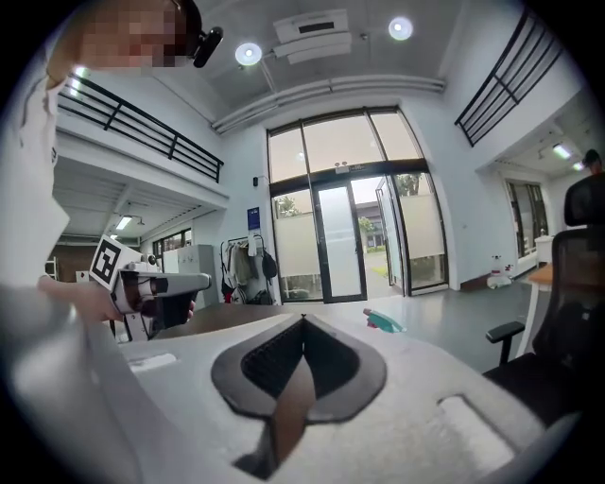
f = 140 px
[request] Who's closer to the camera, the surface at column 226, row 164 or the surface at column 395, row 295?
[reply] That would be the surface at column 395, row 295.
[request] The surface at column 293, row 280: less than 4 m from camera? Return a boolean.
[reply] True
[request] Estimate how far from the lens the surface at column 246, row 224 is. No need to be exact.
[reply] I'd estimate 2.9 m.
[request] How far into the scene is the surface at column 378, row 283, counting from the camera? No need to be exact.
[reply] Approximately 2.9 m.
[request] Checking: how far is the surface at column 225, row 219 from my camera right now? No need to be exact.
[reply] 3.0 m from the camera.
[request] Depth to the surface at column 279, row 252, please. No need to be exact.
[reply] I'd estimate 3.0 m.
